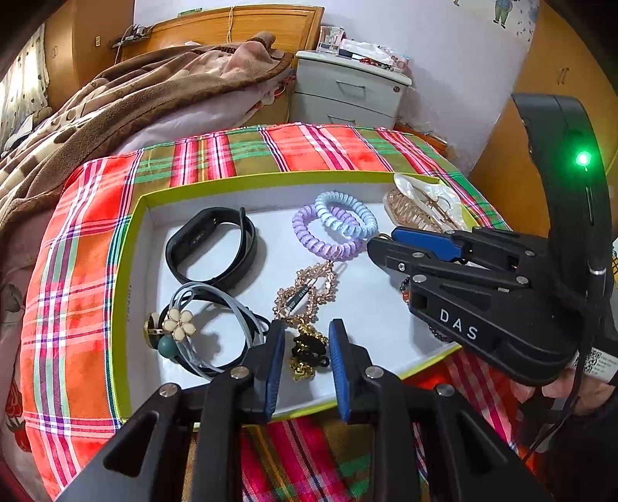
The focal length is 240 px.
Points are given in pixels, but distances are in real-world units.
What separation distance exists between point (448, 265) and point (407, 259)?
0.026 m

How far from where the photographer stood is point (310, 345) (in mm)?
117

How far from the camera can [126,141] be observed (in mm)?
286

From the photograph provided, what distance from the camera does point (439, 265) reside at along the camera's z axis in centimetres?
10.4

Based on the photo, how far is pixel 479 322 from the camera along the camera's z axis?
0.069 metres

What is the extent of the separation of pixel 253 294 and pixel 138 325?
0.243ft

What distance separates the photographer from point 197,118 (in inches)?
15.15

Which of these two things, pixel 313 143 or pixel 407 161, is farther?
pixel 407 161

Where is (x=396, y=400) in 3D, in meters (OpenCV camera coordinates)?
(0.028, 0.042, 0.061)

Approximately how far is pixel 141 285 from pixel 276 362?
3.97 inches

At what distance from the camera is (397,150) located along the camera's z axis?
293 millimetres

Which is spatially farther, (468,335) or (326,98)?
(326,98)

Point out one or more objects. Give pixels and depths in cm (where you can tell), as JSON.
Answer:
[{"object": "black band", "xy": [213, 247]}, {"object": "gold rhinestone clip", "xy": [305, 294], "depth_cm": 14.5}, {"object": "flower hair tie", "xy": [178, 324]}]

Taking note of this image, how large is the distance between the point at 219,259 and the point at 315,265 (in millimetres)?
64

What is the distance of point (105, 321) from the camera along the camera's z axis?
4.40 inches

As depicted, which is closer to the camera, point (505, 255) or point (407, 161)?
point (505, 255)

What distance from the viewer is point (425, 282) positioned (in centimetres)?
9.7

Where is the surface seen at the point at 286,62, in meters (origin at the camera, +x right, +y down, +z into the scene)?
(-0.065, -0.687, 0.582)
